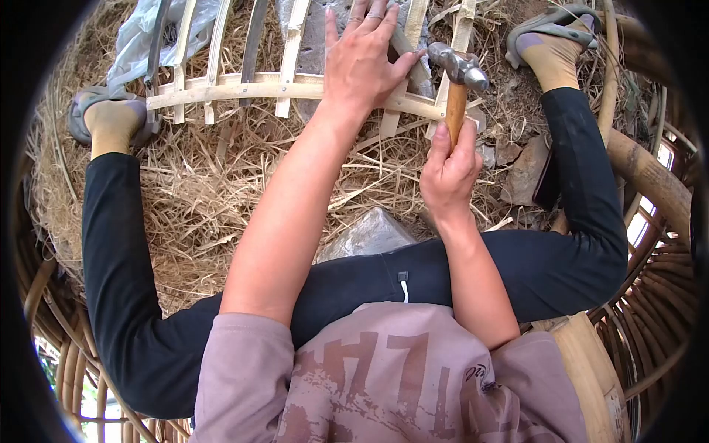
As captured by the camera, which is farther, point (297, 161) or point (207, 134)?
point (207, 134)

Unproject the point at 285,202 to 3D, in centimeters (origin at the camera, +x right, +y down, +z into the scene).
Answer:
(-6.9, -2.4, 20.1)

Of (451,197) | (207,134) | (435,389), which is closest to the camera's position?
(435,389)

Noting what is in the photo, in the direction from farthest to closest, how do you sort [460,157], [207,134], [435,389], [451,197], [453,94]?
1. [207,134]
2. [451,197]
3. [460,157]
4. [453,94]
5. [435,389]

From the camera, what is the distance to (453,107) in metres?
0.185

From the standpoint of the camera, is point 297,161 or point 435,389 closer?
point 435,389

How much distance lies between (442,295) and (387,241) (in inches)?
6.02

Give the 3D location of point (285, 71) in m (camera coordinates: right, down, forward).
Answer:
(-0.097, -0.201, 0.228)

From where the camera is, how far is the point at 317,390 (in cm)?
14.6

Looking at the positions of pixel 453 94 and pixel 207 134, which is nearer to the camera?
pixel 453 94

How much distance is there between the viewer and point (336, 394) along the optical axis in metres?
0.150

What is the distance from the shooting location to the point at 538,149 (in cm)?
35.4

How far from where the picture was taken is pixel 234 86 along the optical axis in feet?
0.723

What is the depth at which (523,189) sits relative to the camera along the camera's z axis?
40.8 cm

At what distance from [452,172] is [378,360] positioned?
209 millimetres

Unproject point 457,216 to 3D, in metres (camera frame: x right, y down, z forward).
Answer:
(0.120, -0.016, 0.265)

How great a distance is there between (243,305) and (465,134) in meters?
0.277

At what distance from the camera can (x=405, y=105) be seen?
10.97 inches

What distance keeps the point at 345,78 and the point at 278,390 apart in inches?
12.55

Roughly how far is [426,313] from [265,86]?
337mm

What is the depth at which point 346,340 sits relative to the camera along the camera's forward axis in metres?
0.198

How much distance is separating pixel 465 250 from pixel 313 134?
226mm

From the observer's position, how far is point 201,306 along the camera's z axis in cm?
22.1
